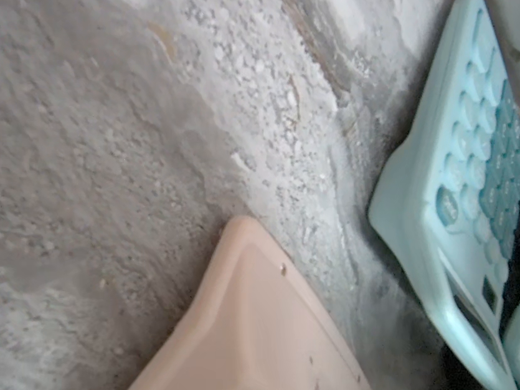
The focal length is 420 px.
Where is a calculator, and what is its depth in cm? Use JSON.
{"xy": [450, 183], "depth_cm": 16.1}
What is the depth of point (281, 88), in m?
0.130
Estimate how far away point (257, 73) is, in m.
0.124
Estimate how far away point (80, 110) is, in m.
0.093
